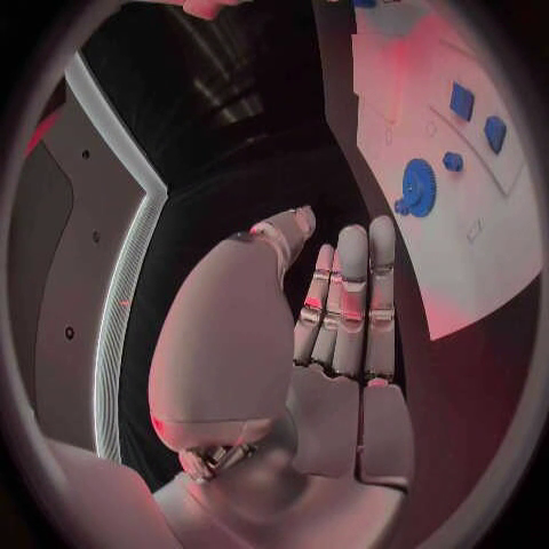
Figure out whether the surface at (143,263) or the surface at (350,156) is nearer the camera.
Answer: the surface at (350,156)
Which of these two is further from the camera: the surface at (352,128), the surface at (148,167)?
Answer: the surface at (148,167)
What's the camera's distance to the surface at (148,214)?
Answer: 115.2 centimetres
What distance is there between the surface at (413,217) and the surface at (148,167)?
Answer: 209.5 centimetres
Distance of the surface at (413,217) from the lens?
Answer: 17.1 centimetres
